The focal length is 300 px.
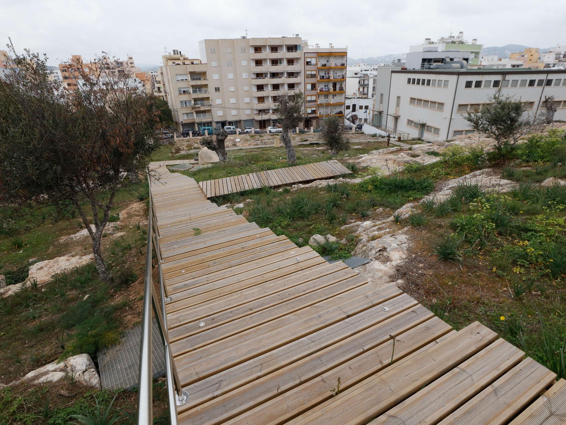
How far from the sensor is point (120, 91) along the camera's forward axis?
745cm

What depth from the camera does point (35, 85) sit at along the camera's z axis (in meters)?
5.73

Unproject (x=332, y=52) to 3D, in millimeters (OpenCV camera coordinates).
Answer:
(8588, -27574, 52343)

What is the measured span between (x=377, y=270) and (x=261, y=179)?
7072 mm

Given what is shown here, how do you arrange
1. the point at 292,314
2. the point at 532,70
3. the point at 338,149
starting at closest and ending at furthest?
the point at 292,314, the point at 338,149, the point at 532,70

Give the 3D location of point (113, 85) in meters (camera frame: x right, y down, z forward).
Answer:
(-4.11, -3.07, 7.40)

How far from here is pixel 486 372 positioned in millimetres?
2370

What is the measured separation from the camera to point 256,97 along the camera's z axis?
52133 mm

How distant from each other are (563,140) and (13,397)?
15.7 metres

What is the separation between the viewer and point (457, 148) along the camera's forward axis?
11.5m

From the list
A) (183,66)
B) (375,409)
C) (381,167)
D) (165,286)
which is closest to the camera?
(375,409)

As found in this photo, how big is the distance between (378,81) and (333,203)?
44.3 metres

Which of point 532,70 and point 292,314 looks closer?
point 292,314

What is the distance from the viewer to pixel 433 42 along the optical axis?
78.7 m

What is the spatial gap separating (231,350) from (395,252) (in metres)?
3.49

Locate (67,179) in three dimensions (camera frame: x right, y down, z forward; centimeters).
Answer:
(-419, -63, 593)

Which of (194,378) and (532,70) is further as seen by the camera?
(532,70)

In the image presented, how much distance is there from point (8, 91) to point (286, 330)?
6236mm

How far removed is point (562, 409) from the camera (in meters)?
2.06

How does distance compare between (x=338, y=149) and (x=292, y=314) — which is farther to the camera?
(x=338, y=149)

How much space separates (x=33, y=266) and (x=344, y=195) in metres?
8.69

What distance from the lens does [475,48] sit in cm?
7842

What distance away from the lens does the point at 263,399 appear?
7.47 ft
